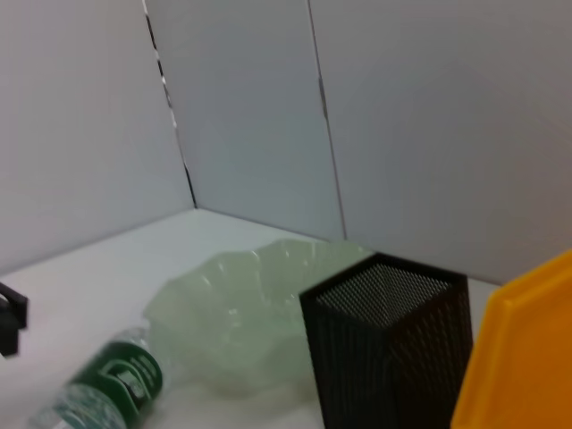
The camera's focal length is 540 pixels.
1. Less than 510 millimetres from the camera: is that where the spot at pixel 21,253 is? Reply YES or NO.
NO
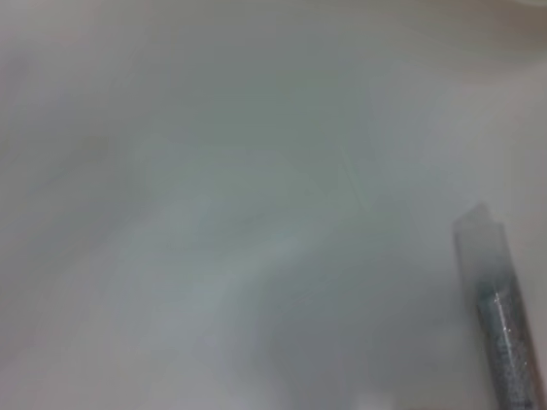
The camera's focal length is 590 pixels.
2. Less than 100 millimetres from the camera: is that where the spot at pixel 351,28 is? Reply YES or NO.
NO
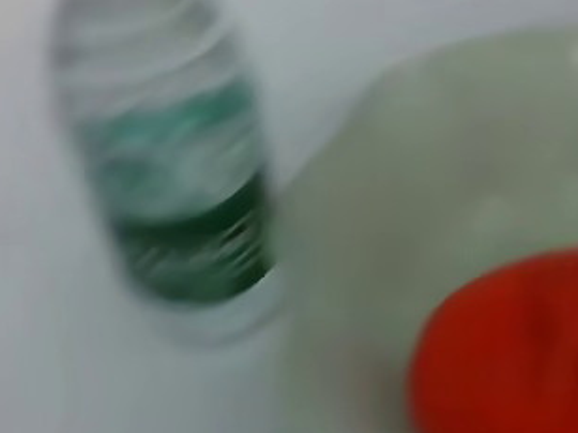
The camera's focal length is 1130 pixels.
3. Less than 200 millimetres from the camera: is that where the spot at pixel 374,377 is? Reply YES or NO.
NO
